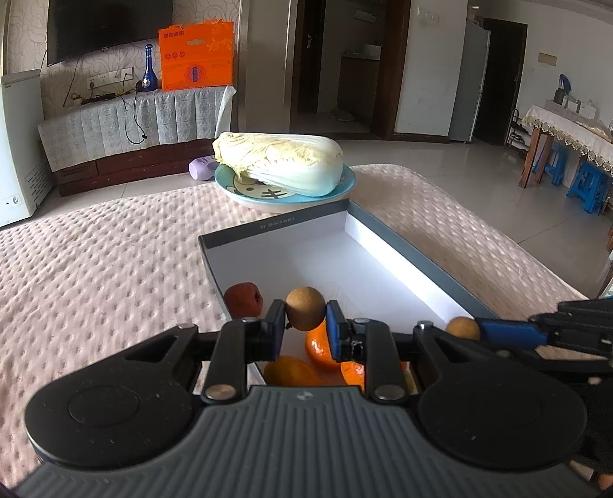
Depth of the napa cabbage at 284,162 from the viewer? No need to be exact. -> Around 37 centimeters.
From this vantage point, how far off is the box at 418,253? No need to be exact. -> That's 25 centimeters.
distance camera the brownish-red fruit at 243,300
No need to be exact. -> That's 22 centimeters.
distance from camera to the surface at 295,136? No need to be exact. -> 38 centimeters, roughly.
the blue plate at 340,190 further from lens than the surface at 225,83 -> No.
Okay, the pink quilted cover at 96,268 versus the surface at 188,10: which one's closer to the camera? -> The pink quilted cover at 96,268 is nearer.
